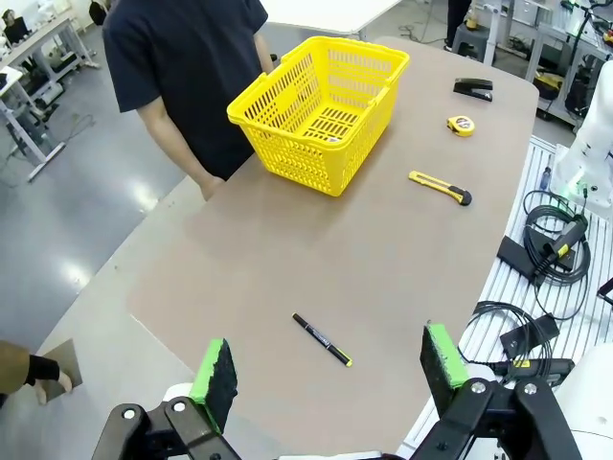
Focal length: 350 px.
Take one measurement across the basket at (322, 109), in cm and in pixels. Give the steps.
Physical size: about 27.6 cm
Opposite edges: (274, 69), (378, 139)
Size in pixels = sqrt((378 - 274)^2 + (139 - 69)^2) = 125 px
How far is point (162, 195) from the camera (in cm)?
204.4
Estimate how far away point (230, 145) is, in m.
0.936
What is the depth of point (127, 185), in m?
2.146
